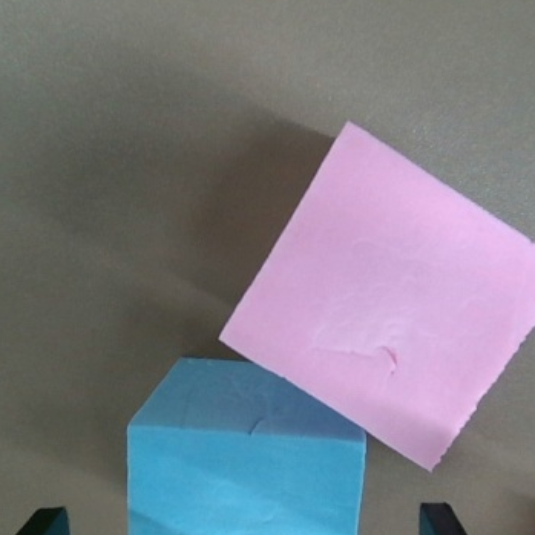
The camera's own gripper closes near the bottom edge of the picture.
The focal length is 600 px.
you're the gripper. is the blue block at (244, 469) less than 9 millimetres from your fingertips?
nope
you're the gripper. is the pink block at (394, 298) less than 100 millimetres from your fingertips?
yep
